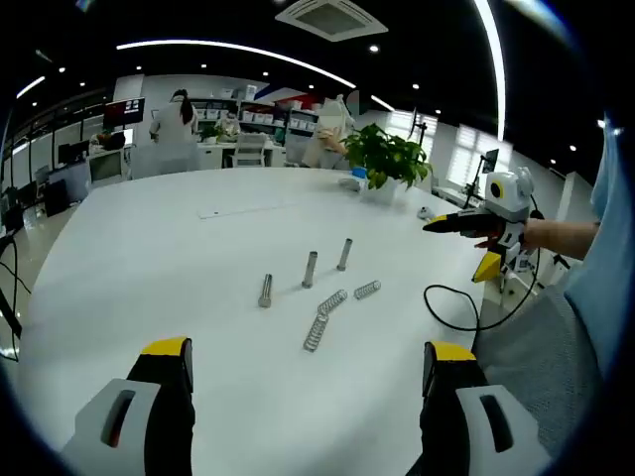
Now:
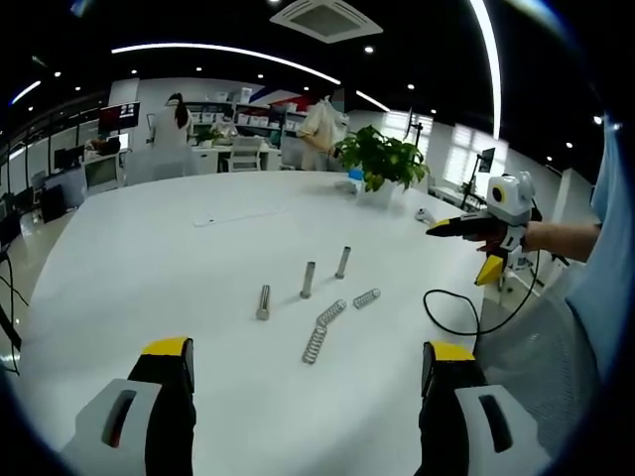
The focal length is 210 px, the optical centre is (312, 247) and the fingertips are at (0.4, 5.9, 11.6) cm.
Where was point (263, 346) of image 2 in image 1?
[264, 334]
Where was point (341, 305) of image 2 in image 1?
[342, 296]
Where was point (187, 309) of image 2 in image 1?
[189, 299]
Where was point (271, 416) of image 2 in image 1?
[269, 406]
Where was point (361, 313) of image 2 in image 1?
[362, 304]
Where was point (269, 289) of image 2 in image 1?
[271, 278]
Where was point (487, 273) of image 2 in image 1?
[485, 269]
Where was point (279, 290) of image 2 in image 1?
[281, 280]
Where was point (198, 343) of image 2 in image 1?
[198, 338]
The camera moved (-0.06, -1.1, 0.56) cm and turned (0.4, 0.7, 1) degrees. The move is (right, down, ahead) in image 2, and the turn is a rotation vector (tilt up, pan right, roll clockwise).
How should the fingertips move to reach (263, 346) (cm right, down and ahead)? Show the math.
Same point in image 1: (264, 334)
Lens distortion: too large to triangulate
Depth ≈ 21.6 cm
Right of the camera ≈ -5.6 cm
Down from the camera ≈ 11.3 cm
From the fingertips = (right, down, depth) - fingertips = (-5.6, 11.3, 21.6) - (0.4, 5.9, 11.6) = (-6.0, 5.4, 10.0) cm
Would closing now pinch that exact spot? no
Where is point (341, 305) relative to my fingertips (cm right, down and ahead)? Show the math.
Same point in image 1: (342, 296)
Lens distortion: small
Without the rotation = (342, 296) rotated by (-0.4, -0.7, -1) degrees = (340, 297)
Disparity in y = 297 - 305 = -8 px, too small to triangulate
Depth ≈ 28.4 cm
Right of the camera ≈ 4.2 cm
Down from the camera ≈ 8.2 cm
From the fingertips = (right, down, depth) - fingertips = (4.2, 8.2, 28.4) - (0.4, 5.9, 11.6) = (3.8, 2.3, 16.8) cm
Would closing now pinch that exact spot? no
